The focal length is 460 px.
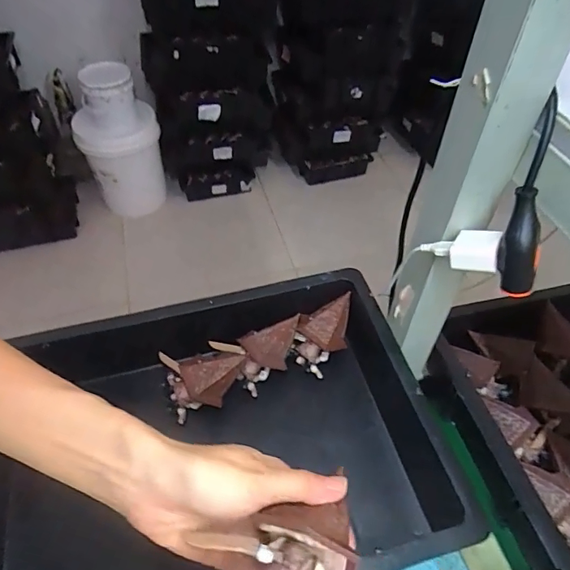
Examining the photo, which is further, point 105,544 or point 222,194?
point 222,194

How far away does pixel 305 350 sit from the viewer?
0.562m

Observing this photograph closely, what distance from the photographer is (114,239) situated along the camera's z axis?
1.766 metres

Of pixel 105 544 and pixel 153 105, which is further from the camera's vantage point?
pixel 153 105

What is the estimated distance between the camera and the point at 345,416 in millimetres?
528

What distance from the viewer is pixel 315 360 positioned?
0.564 m

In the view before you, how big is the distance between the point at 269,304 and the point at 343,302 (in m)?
0.090

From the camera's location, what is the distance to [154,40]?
143.3 centimetres

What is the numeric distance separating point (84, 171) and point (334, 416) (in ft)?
5.209

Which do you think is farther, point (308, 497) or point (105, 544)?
point (105, 544)

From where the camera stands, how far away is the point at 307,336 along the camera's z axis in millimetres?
546

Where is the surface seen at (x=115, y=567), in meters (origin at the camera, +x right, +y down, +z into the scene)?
(-0.176, 0.293, 0.475)

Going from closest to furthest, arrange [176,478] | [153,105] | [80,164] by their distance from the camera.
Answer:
[176,478]
[153,105]
[80,164]

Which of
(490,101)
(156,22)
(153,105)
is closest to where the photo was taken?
(490,101)

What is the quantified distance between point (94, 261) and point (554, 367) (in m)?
1.575

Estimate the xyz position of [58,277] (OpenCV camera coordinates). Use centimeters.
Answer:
(-83.2, -2.8, 167.6)

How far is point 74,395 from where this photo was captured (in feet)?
0.937

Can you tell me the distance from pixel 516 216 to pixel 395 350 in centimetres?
22.0

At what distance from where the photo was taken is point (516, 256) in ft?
1.064

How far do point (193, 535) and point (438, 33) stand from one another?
1714 mm

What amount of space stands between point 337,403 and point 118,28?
145.6 cm

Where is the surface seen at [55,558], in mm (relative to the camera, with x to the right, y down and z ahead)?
(-231, 275, 461)

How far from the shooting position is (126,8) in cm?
140.7
